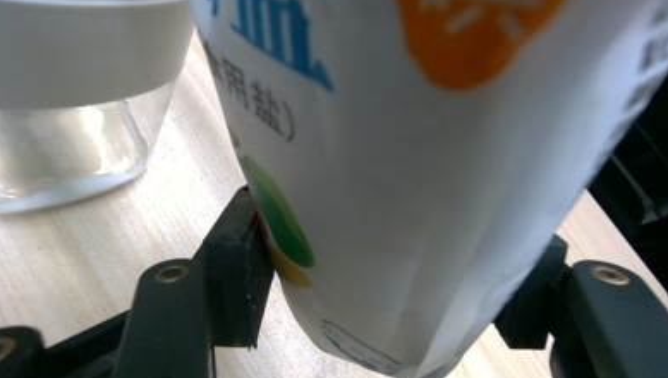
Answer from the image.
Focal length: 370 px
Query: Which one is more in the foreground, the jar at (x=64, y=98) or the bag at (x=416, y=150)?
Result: The bag.
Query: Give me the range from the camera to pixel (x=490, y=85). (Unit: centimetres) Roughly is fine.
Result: About 4 cm.
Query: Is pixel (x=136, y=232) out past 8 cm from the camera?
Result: Yes.
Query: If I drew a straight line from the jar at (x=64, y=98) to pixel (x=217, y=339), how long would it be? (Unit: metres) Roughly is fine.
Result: About 0.07 m.
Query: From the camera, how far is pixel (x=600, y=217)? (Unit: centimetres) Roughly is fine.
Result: About 44 cm.
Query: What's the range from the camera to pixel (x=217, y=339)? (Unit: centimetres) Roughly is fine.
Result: About 8 cm.
